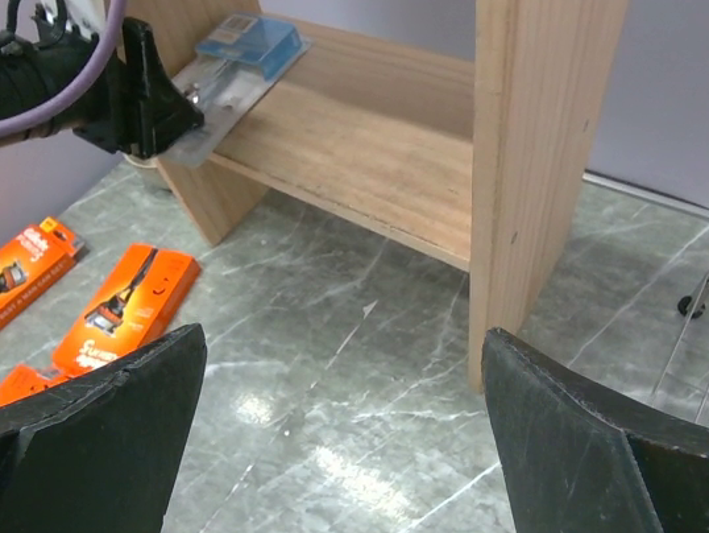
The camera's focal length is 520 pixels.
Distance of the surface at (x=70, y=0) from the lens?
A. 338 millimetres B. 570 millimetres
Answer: A
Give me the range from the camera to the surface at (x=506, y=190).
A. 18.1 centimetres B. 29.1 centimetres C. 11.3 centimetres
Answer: B
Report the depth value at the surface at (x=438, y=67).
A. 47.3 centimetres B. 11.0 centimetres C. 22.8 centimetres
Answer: A
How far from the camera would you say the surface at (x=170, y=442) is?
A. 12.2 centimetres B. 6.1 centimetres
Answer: A
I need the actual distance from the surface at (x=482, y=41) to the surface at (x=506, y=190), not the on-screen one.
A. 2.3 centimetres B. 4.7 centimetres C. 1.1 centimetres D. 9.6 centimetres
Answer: D
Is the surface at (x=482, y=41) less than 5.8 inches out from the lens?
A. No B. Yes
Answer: A
